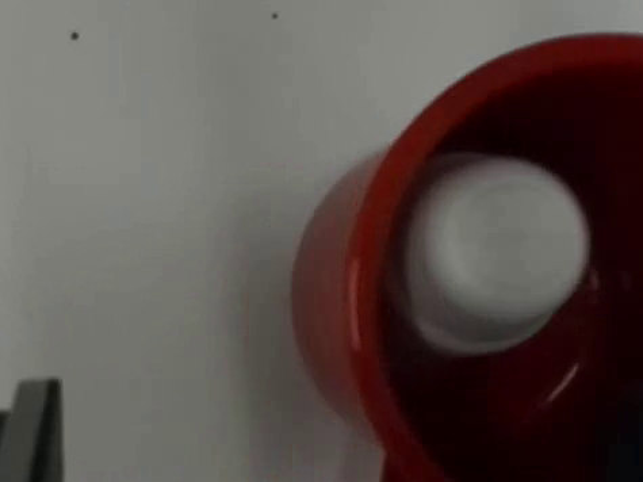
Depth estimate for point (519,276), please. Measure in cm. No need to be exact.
17
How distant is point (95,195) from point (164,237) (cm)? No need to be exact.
2
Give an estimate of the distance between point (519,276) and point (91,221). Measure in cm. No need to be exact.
11
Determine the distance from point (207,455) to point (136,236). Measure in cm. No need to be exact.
6
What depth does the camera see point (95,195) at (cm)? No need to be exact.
24
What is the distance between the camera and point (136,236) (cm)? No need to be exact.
24
